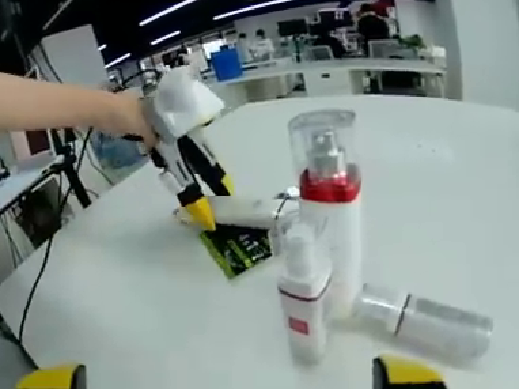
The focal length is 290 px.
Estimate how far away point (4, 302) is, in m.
0.386
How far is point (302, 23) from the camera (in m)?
3.804
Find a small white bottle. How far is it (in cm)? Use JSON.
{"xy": [305, 279], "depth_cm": 15.2}
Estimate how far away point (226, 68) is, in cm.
261.6
